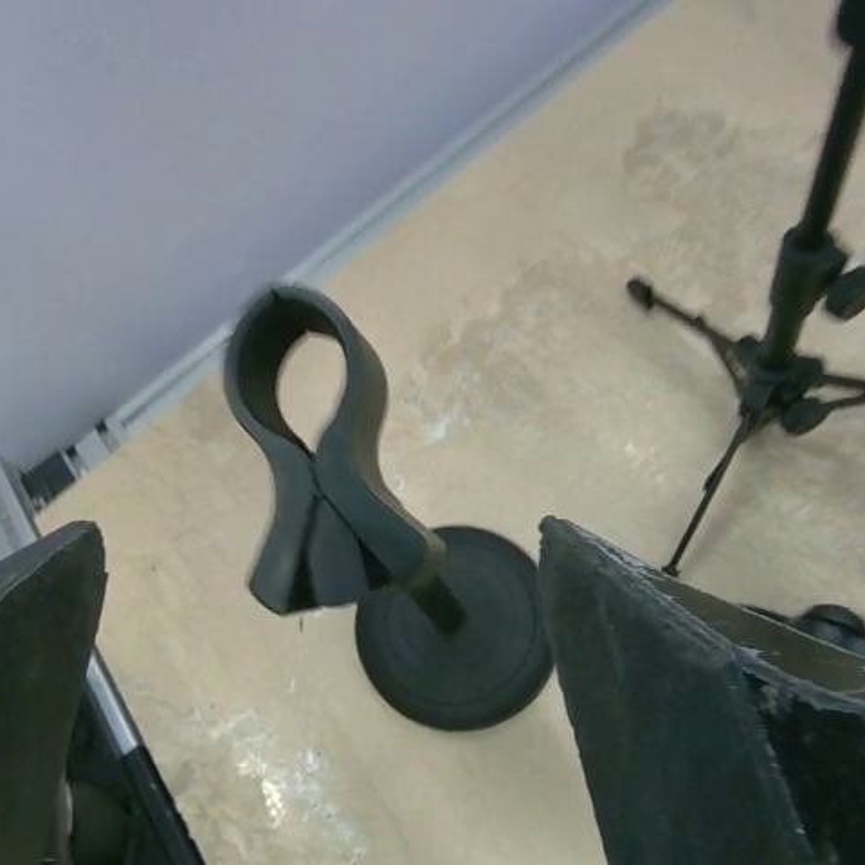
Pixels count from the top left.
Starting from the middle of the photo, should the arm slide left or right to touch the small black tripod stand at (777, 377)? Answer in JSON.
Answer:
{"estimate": "right"}
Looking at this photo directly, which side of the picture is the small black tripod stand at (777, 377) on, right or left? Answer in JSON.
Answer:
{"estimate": "right"}
